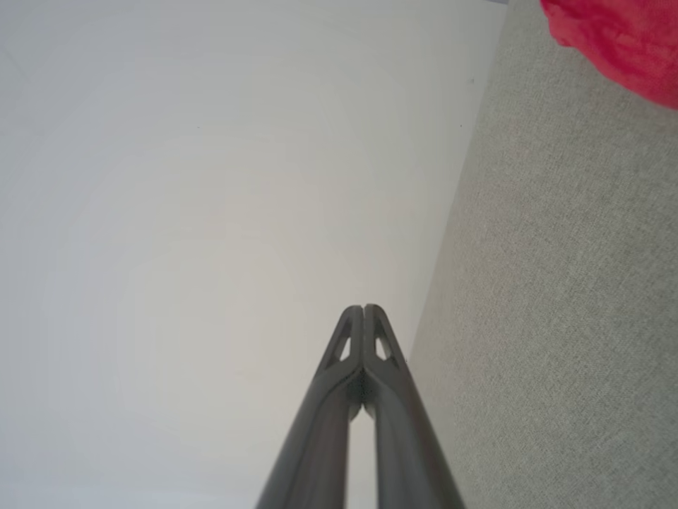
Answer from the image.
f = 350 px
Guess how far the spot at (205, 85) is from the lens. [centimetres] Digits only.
51.6

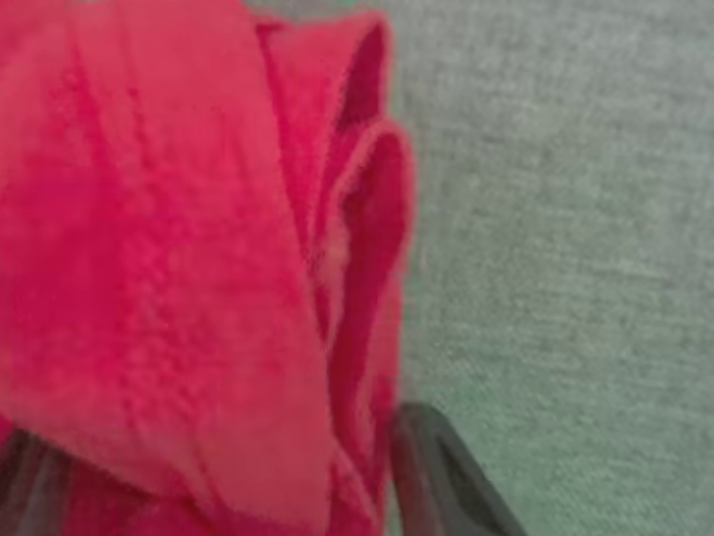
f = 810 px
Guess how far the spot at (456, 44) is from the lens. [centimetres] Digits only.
10.6

